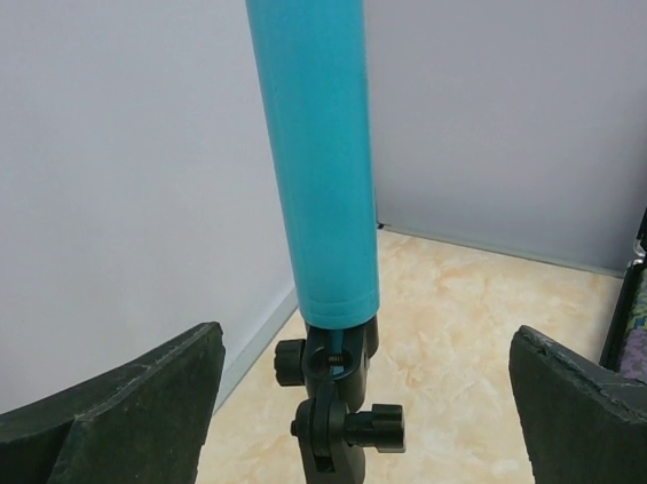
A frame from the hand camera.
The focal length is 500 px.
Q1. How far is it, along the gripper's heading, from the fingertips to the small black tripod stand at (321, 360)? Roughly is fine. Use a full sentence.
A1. Depth-wise, along the approach, the small black tripod stand lies in front of the fingers by 0.01 metres.

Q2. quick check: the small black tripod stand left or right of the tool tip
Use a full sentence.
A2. With the gripper as reference, the small black tripod stand sits to the left.

